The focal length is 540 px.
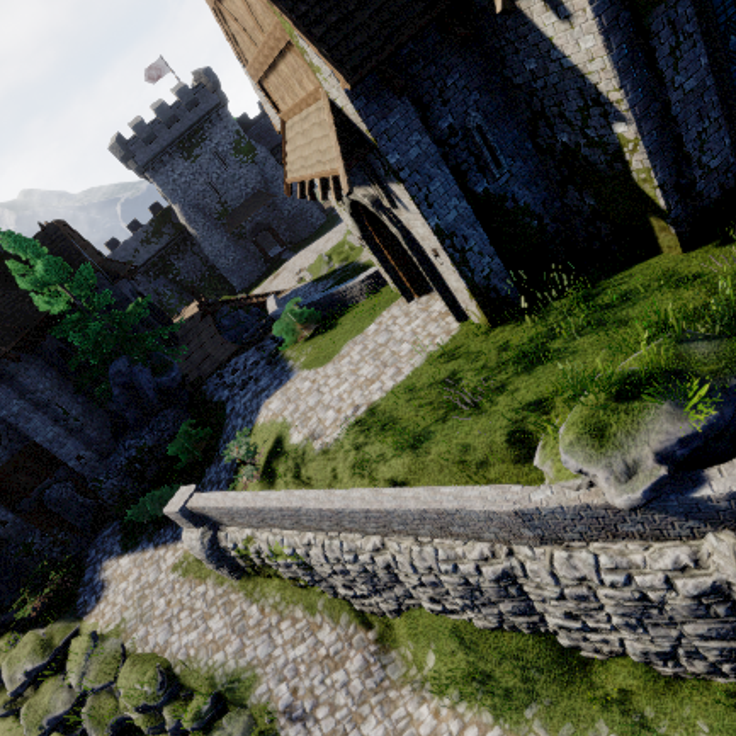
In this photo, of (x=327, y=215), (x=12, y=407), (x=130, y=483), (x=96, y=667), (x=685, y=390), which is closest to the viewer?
(x=685, y=390)

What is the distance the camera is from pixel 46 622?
20.6 metres

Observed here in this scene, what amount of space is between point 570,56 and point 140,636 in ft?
62.3

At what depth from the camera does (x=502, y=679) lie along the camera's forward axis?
34.5ft

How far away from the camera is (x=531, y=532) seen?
8.72 meters

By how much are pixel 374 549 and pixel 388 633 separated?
10.9ft

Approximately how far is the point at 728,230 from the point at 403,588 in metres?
9.83

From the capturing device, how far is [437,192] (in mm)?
11522

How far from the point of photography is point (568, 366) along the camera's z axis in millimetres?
10172

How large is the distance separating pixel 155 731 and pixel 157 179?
50.5 meters

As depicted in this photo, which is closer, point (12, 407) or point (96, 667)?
point (96, 667)

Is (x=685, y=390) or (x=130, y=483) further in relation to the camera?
(x=130, y=483)

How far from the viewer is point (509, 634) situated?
34.6 ft

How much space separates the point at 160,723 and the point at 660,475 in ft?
50.7

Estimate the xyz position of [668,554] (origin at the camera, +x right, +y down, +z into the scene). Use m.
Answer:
(4.38, 2.72, 7.45)

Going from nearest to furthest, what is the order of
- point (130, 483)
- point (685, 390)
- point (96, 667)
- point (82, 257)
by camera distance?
point (685, 390), point (96, 667), point (130, 483), point (82, 257)

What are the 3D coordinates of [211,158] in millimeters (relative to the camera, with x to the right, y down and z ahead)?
(-14947, -20064, 55725)

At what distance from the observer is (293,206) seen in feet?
192

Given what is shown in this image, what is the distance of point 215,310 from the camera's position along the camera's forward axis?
117 feet

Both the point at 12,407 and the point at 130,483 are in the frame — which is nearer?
the point at 12,407

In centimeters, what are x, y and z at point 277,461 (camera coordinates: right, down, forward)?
(-255, 274, 1573)

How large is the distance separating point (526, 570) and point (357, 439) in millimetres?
5333

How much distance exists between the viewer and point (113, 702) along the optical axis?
16354 mm
